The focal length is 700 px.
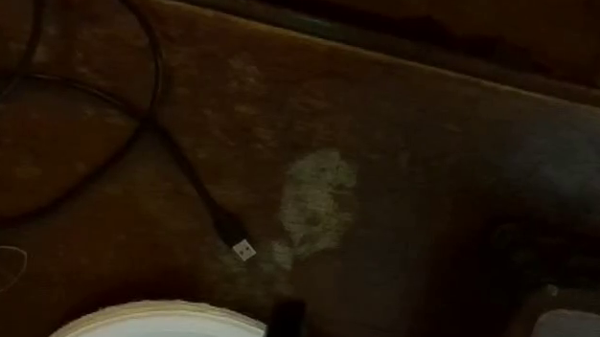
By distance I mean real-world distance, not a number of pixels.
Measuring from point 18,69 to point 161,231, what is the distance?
0.135 m

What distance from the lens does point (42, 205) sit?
1.624 feet

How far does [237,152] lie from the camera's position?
48.4cm

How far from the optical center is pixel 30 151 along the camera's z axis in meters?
0.484

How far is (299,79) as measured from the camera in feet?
1.538

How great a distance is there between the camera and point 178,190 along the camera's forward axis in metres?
0.491

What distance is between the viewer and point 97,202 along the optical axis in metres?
0.493

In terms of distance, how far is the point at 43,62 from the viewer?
1.534ft

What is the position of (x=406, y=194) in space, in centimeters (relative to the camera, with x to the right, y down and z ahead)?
(7.5, 1.9, 49.0)

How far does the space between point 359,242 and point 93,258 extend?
18.7 cm

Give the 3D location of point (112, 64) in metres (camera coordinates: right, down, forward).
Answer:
(-0.117, -0.064, 0.466)

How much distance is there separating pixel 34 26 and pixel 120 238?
14.6 cm

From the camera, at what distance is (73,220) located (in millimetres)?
498

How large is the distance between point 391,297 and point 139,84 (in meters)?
0.229

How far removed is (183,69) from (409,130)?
6.01 inches

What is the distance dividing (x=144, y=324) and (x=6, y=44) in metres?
0.195

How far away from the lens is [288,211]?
495 mm

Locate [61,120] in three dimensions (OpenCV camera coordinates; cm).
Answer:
(-15.2, -3.0, 47.8)
